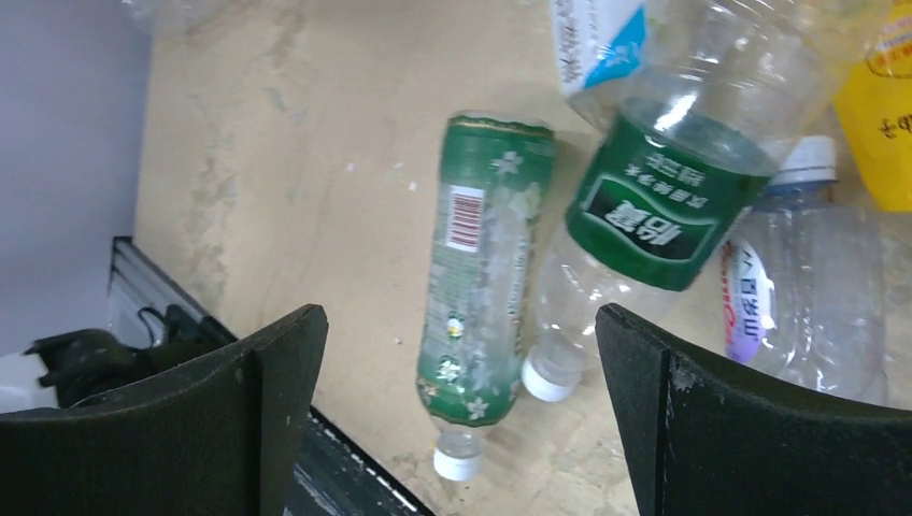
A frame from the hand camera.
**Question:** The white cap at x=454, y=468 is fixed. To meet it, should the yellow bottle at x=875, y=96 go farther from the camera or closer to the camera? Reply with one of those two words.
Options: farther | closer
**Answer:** farther

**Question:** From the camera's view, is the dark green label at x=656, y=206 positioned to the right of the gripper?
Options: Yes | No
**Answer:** Yes

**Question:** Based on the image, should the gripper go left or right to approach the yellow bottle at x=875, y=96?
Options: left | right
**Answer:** right

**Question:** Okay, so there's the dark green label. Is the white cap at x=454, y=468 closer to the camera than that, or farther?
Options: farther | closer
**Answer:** farther

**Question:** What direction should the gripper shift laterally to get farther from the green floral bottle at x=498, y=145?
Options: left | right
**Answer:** left

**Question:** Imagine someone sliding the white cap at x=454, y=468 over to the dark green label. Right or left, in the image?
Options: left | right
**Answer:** right

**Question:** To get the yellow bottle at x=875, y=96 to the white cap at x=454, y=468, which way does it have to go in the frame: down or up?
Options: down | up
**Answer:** down

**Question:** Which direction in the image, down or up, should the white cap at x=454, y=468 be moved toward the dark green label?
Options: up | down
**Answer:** up

